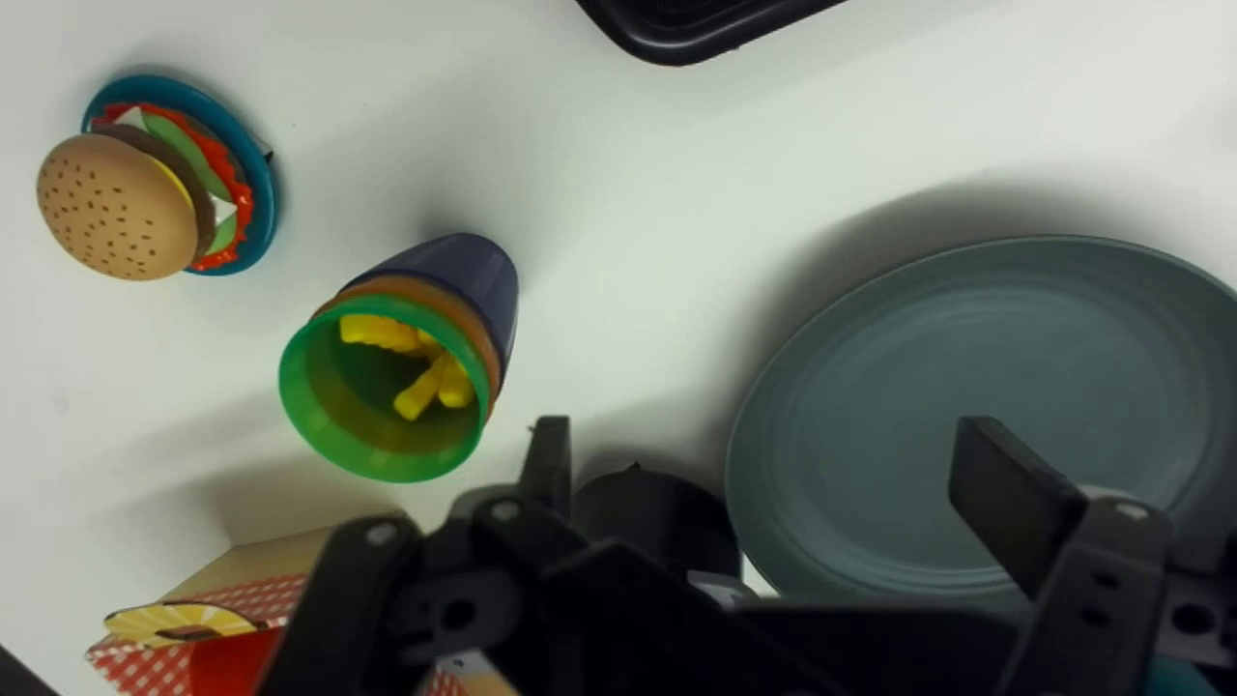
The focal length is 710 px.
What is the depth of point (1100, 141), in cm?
29.5
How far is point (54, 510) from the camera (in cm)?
49.4
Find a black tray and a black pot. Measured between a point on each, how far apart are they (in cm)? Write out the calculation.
Black tray: pixel (676, 43), depth ~ 27.0 cm
Black pot: pixel (647, 513), depth ~ 35.8 cm
Gap in the image plane ~ 19.9 cm
Depth gap = 35.8 - 27.0 = 8.8 cm
Total distance = sqrt(gap in the image plane**2 + depth gap**2) = sqrt(19.9**2 + 8.8**2) = 21.8 cm
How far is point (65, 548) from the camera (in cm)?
51.4
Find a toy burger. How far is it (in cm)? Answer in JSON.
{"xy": [120, 207], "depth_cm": 29.1}
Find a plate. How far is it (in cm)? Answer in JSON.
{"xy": [967, 388], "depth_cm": 35.4}
